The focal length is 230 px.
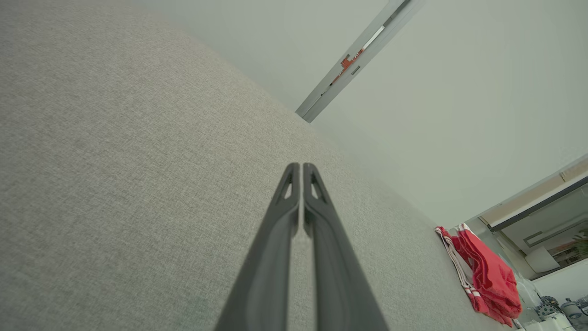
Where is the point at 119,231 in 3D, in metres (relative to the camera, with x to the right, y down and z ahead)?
(-0.125, 0.053, 0.156)

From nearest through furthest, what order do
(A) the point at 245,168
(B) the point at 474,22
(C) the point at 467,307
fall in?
1. (A) the point at 245,168
2. (C) the point at 467,307
3. (B) the point at 474,22

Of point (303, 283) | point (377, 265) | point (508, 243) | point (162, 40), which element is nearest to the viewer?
point (303, 283)

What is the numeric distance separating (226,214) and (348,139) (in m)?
0.73

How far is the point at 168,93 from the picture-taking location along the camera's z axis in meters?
0.27

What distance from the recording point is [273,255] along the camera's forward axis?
0.06 m

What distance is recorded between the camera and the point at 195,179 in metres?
0.22

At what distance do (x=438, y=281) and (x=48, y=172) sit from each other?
0.54 m

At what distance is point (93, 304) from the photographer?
0.13m

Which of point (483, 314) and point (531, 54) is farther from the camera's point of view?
point (531, 54)

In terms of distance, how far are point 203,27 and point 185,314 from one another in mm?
768

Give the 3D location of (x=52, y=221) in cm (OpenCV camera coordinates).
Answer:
(-15.6, 4.2, 13.6)

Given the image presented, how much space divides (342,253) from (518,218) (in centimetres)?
453.5

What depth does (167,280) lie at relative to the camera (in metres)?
0.16

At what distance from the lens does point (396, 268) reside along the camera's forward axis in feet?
1.09

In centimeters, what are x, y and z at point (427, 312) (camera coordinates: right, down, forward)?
(19.4, 22.5, 31.4)

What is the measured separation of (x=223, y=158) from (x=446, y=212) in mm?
1198

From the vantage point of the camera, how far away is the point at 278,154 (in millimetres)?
325

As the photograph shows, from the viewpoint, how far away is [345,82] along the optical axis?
75.5cm

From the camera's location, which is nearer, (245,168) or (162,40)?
(245,168)

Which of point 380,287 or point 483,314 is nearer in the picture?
point 380,287

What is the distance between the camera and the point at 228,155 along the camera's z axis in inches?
10.29

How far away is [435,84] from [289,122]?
604mm
